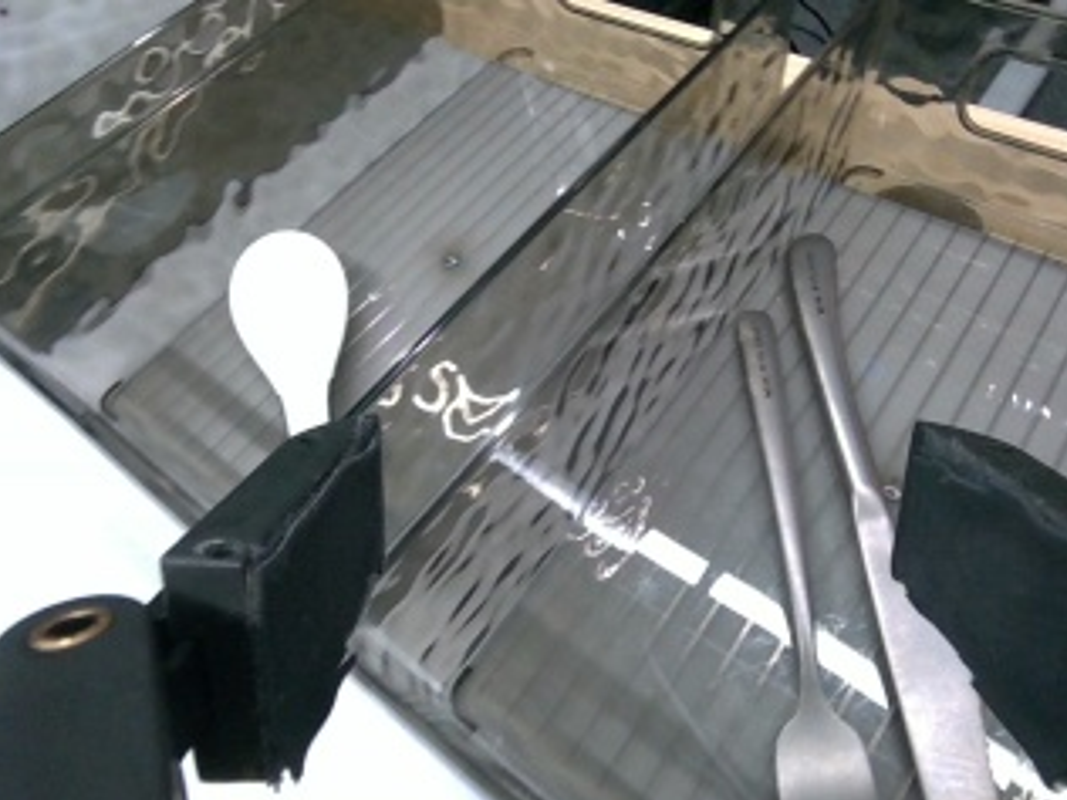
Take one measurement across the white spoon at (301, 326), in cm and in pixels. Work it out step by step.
Physical size ≈ 3.9 cm
Edges: (243, 346), (346, 312)
Size in the image = sqrt((346 - 243)^2 + (346 - 312)^2) = 108 px
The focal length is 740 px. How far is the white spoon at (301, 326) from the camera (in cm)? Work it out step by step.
Distance = focal length * physical size / size in the image = 740 * 3.9 / 108 = 26.7 cm
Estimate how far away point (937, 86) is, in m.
0.25
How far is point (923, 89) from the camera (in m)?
0.26
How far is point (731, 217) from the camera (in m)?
0.22
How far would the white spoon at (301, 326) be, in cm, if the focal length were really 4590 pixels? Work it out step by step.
Distance = focal length * physical size / size in the image = 4590 * 3.9 / 108 = 165.8 cm
